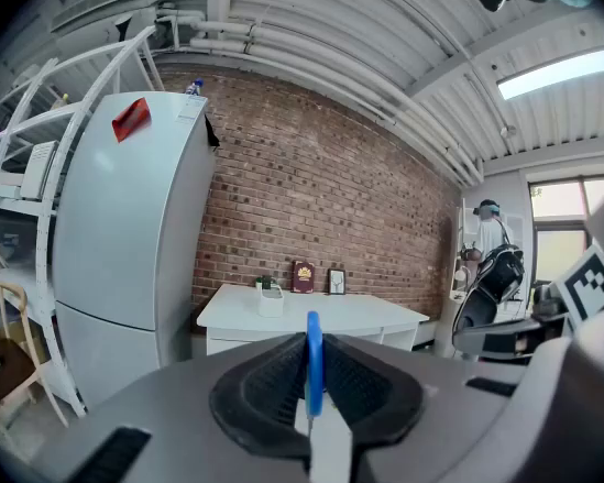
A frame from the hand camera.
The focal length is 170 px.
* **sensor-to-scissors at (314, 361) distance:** 0.09 m
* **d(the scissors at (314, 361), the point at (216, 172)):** 1.29 m
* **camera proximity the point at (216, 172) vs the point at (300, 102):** the point at (216, 172)
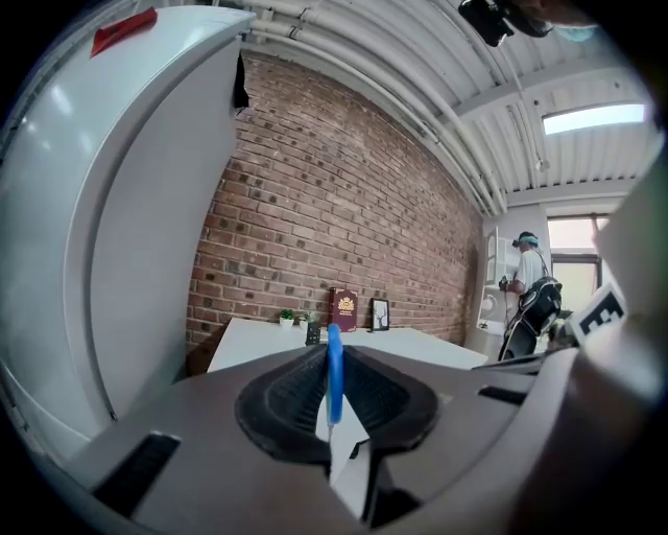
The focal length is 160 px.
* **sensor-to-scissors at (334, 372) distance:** 0.09 m
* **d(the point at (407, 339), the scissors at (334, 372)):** 0.97 m
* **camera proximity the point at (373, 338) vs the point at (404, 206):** the point at (373, 338)
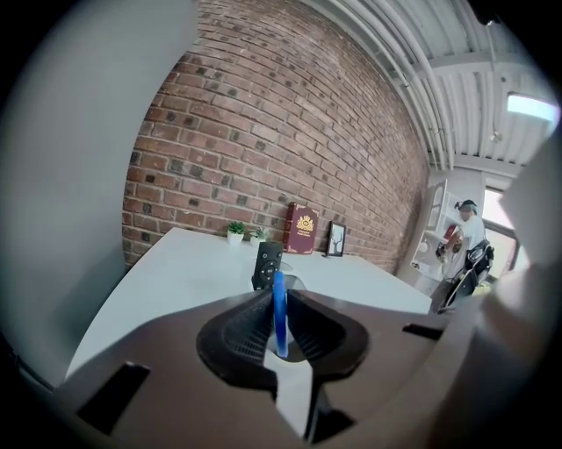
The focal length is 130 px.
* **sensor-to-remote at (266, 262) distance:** 0.17 m
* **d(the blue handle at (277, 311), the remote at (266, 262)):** 0.08 m
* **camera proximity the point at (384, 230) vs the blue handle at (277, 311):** the blue handle at (277, 311)
